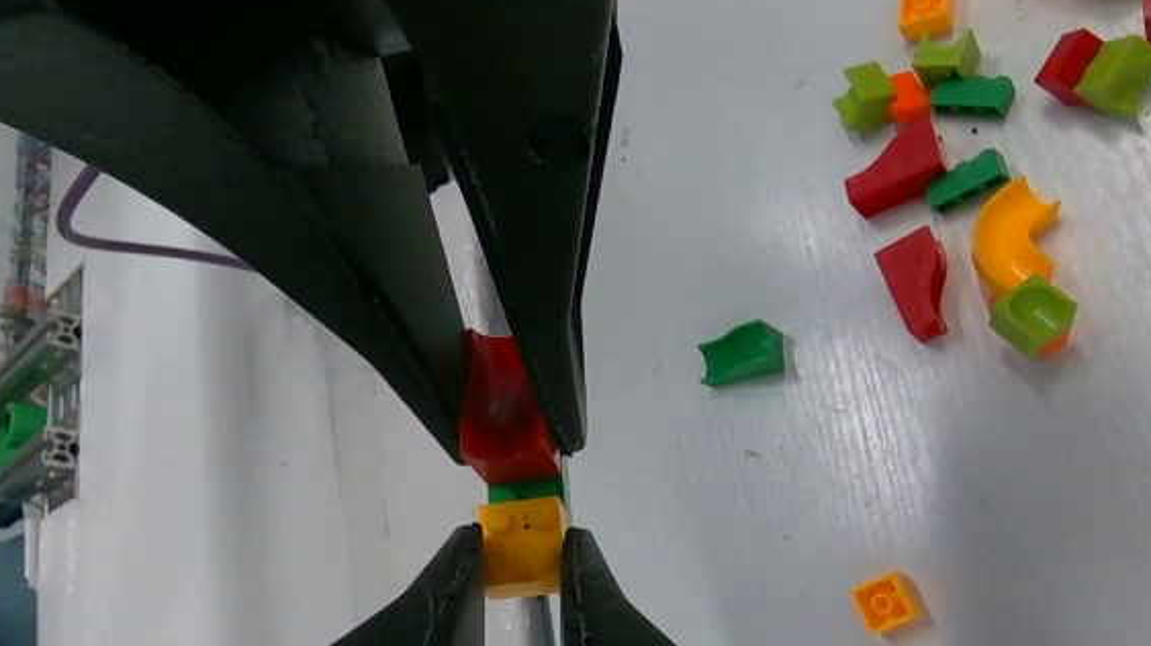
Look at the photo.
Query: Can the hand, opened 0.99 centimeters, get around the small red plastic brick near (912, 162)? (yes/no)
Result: no
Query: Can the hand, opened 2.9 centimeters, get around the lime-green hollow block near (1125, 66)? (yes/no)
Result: yes
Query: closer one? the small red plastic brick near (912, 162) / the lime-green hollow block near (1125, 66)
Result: It looks like the lime-green hollow block is nearer.
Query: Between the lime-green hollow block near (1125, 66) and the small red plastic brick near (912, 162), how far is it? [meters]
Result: About 0.061 meters.
